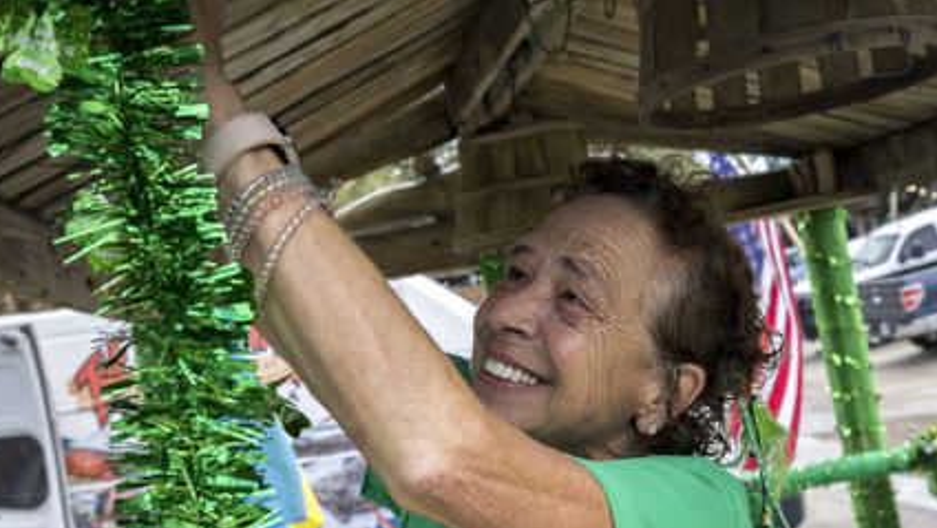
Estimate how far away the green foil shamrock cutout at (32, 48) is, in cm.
102.8
